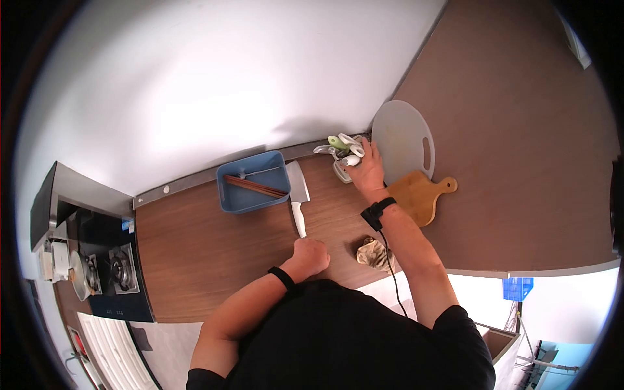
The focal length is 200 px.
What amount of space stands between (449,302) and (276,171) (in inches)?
27.67

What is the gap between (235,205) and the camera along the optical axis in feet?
2.18

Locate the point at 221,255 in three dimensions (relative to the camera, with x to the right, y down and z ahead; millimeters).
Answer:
(-359, 182, 651)

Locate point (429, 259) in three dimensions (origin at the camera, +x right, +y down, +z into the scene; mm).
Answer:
(229, 112, 367)

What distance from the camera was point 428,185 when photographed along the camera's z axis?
0.51m

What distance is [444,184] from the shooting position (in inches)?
17.60

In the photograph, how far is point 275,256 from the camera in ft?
2.18

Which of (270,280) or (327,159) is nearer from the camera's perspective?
(270,280)

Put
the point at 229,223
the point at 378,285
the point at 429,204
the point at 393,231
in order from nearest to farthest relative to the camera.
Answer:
the point at 393,231 → the point at 429,204 → the point at 229,223 → the point at 378,285

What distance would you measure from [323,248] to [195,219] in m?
0.52

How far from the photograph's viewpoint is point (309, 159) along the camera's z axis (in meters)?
0.77

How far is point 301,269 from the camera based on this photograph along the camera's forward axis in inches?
16.55

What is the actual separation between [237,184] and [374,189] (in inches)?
18.71

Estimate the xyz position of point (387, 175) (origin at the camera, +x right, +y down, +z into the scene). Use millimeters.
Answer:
(259, -116, 730)

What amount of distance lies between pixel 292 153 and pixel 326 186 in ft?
0.57

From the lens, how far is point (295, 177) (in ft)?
2.42

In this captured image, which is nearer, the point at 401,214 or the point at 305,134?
the point at 401,214

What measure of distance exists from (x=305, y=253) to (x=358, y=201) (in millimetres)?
365

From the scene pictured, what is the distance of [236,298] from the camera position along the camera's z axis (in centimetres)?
34.0

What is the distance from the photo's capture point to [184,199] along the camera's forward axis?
0.66 metres

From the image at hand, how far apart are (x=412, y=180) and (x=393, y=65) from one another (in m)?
0.38

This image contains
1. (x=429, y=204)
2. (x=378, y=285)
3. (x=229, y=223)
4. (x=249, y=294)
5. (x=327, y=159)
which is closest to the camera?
(x=249, y=294)

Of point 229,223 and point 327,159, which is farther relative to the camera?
point 327,159
